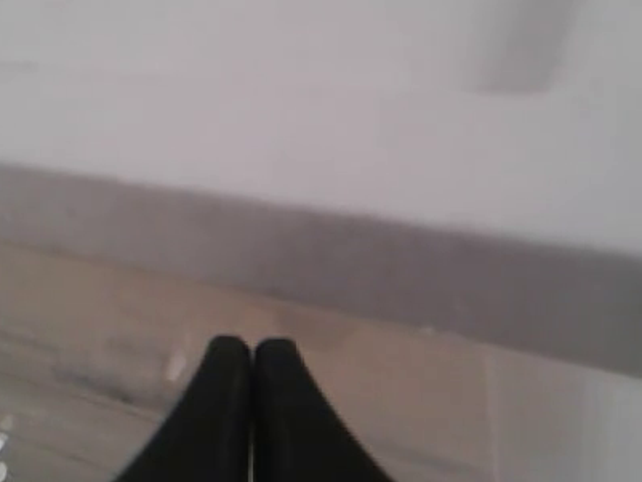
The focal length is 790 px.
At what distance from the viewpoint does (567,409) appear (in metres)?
0.109

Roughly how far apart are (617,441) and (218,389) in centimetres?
5.4

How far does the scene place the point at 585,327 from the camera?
0.255ft

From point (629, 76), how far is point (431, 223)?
2.7 centimetres

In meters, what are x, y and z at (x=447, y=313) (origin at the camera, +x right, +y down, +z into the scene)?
(0.013, 0.007, 0.085)

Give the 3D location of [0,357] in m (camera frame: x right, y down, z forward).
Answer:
(-0.074, 0.027, 0.182)

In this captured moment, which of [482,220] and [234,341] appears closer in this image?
[482,220]

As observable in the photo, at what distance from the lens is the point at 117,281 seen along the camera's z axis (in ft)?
0.431

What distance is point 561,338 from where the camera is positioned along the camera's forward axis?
0.080 m

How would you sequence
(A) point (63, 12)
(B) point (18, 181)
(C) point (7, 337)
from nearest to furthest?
(B) point (18, 181) < (A) point (63, 12) < (C) point (7, 337)

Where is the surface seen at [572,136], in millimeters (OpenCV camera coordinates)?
(25, -10, 80)

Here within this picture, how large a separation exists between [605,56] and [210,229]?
0.157ft

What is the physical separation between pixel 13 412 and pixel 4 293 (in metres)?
0.049

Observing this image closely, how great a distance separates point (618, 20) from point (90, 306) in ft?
0.322

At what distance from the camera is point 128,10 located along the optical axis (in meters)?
0.128

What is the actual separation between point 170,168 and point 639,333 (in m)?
0.052

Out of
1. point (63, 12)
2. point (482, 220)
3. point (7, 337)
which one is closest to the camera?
point (482, 220)

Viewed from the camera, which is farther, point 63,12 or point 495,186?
point 63,12

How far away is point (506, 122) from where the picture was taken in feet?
0.273

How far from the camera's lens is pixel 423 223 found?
0.256ft

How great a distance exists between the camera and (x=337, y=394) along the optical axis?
0.451ft

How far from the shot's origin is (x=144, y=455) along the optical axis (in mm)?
83

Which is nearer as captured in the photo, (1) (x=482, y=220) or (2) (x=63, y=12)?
(1) (x=482, y=220)
